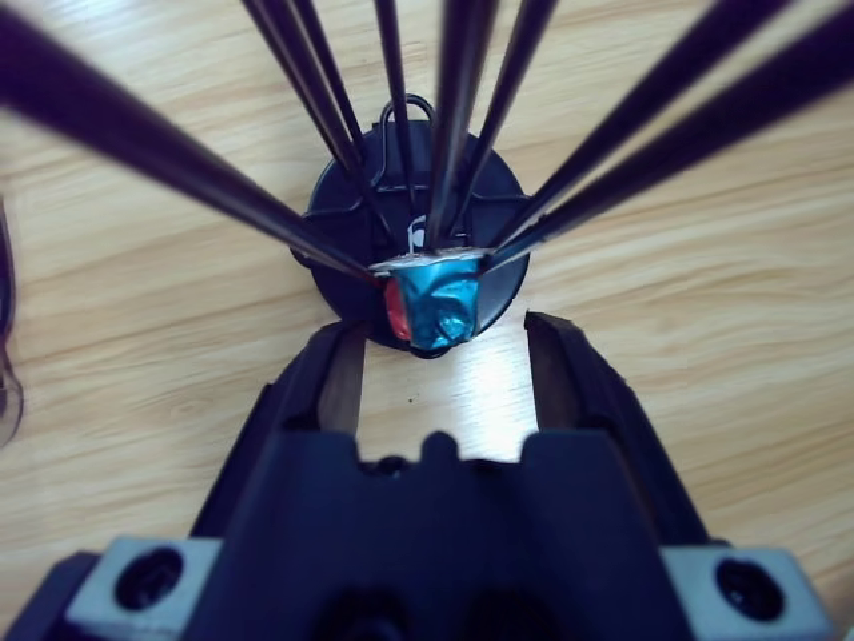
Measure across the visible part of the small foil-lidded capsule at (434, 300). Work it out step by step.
True size ≈ 2.6 cm
Edge pixels: (429, 256), (441, 348)
Size in pixels = √((441 − 429)² + (348 − 256)²) = 93 px
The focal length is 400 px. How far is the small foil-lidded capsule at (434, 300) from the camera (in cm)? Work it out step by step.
Depth = focal length × true size ÷ size in pixels = 400 × 2.6 ÷ 93 = 11.2 cm
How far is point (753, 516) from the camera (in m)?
0.223
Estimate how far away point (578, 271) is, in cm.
20.7
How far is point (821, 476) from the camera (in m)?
0.223
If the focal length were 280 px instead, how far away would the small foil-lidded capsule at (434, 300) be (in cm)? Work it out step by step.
Depth = focal length × true size ÷ size in pixels = 280 × 2.6 ÷ 93 = 7.8 cm
